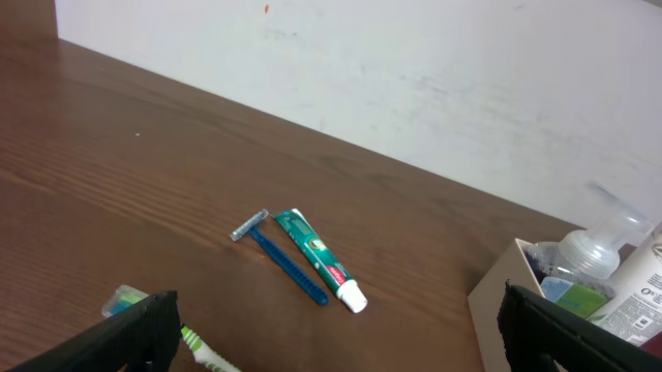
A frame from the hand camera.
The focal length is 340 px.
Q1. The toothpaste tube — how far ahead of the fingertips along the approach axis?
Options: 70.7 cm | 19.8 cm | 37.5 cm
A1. 19.8 cm

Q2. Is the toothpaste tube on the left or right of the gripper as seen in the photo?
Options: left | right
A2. left

